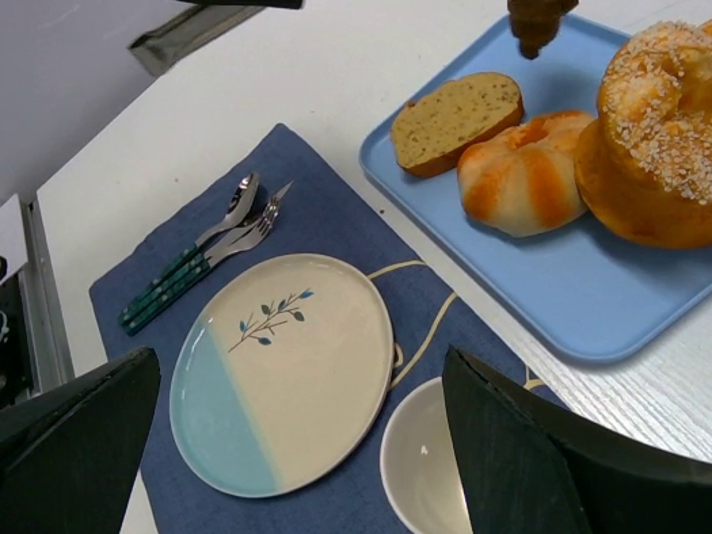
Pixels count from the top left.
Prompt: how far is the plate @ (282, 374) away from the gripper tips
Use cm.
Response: around 28.6 cm

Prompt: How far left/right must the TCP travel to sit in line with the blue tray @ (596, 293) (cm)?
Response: right by 18.5 cm

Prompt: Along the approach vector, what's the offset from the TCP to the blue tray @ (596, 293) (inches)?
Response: around 5.6 in

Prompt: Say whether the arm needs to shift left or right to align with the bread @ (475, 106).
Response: right

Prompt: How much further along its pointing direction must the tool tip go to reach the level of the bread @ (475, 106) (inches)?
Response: around 12.8 in

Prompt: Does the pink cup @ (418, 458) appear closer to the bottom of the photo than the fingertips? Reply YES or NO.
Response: YES

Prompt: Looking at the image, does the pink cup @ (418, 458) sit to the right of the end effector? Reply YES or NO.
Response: YES

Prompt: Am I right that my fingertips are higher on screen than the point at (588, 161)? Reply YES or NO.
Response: NO

